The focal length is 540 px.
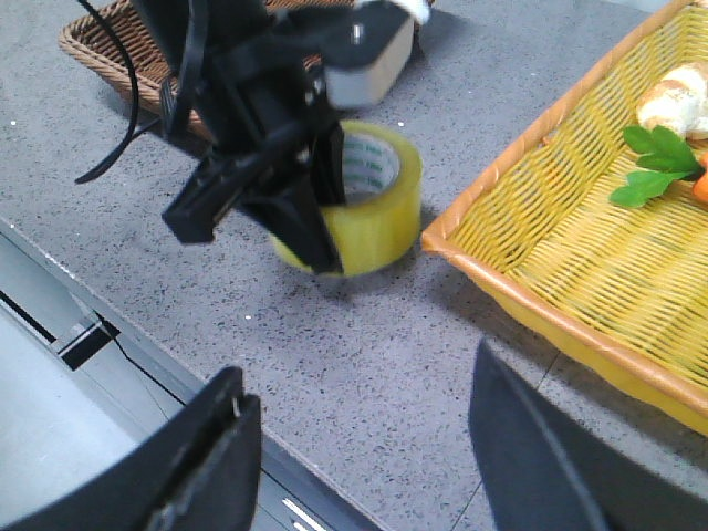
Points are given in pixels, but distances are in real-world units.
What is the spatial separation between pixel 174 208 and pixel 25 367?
1256mm

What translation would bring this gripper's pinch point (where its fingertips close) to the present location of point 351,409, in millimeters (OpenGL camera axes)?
(-2, -61, -205)

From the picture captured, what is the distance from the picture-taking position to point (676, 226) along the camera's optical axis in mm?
399

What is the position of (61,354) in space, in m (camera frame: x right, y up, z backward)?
(-0.329, -0.116, -0.626)

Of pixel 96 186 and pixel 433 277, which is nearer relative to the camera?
pixel 433 277

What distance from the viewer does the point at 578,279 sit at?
1.209 ft

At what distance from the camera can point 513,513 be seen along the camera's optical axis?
0.293 feet

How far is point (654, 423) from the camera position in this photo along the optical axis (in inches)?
12.24

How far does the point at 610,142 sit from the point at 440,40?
0.243 metres

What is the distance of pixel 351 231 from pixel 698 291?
231 mm

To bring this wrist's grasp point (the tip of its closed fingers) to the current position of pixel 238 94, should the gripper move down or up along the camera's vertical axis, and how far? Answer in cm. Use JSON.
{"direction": "up", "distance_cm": 10.6}

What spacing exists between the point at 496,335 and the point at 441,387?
5.3 centimetres

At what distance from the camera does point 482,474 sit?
0.106m

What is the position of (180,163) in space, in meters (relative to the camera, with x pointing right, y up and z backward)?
(-0.148, 0.078, -0.477)

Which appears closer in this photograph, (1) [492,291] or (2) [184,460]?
(2) [184,460]

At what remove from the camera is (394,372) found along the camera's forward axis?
0.337m

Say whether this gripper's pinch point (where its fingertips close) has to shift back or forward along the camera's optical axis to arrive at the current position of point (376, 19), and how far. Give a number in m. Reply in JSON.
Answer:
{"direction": "forward", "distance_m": 0.123}

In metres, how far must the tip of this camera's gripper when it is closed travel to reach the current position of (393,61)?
0.168

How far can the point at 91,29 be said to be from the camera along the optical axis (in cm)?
51.8

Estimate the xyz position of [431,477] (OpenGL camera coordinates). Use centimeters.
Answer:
(4.4, -12.1, -29.6)

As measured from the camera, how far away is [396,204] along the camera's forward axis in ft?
1.093

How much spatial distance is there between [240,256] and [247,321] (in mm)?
59

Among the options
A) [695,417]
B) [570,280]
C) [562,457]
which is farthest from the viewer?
[570,280]

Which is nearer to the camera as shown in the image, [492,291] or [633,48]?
[492,291]

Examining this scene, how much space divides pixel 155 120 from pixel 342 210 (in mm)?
275

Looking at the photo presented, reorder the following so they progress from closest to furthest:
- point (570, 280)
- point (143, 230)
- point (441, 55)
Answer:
1. point (570, 280)
2. point (143, 230)
3. point (441, 55)

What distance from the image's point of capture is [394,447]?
307 mm
